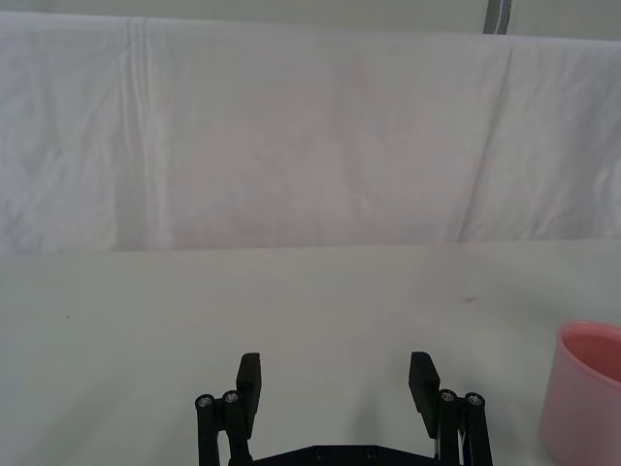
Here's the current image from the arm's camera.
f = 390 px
If I'm looking through this camera, how far away is the point at [360, 133] in inches? Roughly is fine.
About 22 inches.

Between the point at [77, 282] and the point at [74, 218], which is nearer the lens?
The point at [77, 282].

Depth of the point at [298, 75] from the viewer in inches? Roughly is fine.
About 20 inches.

Can you tell how far the point at [499, 65] is from the camera in inches? Roughly is fine.
About 21 inches.

What is the distance between the camera and the point at [219, 100] in inches? Roughly is fine.
About 20 inches.

How far is it from the point at [219, 100] over to the point at [360, 133] in inches? Roughly is fine.
About 8 inches.

distance camera the point at [441, 271]
Measure in inches. Roughly is fine.
About 21 inches.

